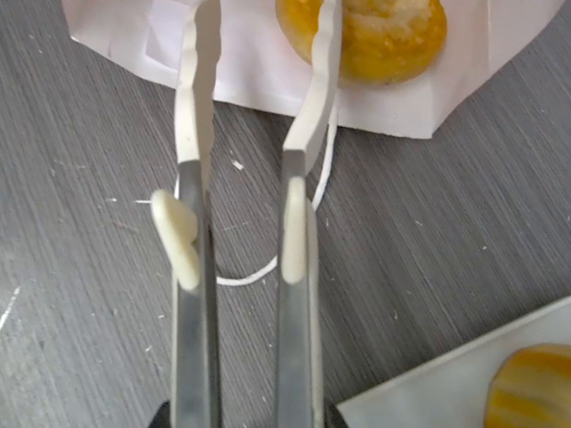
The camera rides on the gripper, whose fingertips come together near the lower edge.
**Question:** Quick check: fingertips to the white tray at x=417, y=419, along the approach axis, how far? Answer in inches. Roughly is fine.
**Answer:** 3

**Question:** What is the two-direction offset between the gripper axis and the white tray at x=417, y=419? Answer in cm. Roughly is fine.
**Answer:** right by 9; down by 10

